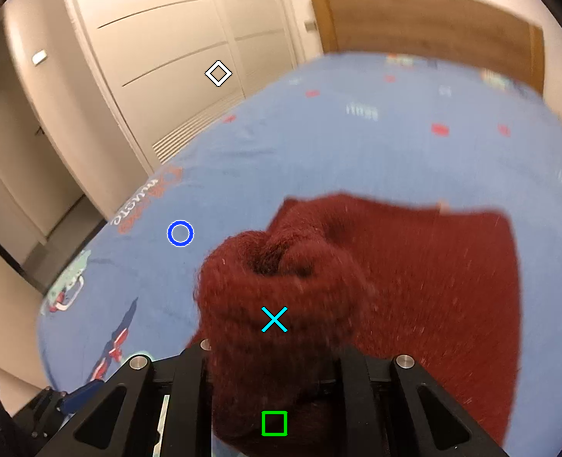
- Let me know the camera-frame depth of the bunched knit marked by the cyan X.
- The estimated depth of the bunched knit marked by the cyan X from the camera is 5.9 cm.
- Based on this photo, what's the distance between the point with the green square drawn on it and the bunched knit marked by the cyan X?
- Measured point to point, the point with the green square drawn on it and the bunched knit marked by the cyan X are 4.3 cm apart.
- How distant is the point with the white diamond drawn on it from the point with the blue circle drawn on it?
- Taking depth into account, the point with the blue circle drawn on it and the point with the white diamond drawn on it are 107.4 cm apart.
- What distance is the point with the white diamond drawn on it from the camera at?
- The distance between the lens and the point with the white diamond drawn on it is 101.4 cm.
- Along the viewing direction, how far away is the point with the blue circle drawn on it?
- From the viewpoint of this photo, the point with the blue circle drawn on it is 33.5 cm away.
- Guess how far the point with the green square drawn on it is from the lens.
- From where the picture was taken, the point with the green square drawn on it is about 6.1 cm away.
